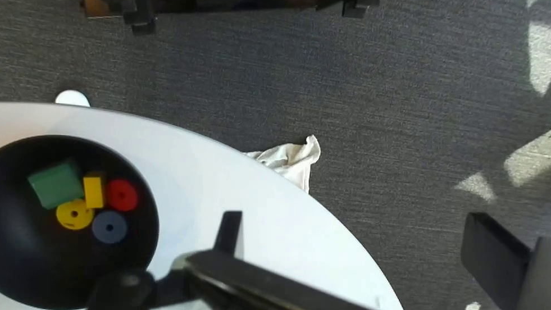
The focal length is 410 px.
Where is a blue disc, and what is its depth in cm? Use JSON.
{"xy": [109, 226], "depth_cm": 43.7}
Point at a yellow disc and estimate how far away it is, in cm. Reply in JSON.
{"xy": [74, 215], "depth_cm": 42.6}
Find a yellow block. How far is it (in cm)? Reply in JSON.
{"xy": [94, 194], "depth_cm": 40.5}
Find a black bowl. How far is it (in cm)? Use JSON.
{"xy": [42, 261], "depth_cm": 41.6}
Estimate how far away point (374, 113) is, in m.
1.21
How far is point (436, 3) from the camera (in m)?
1.16
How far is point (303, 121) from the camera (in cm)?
117.7
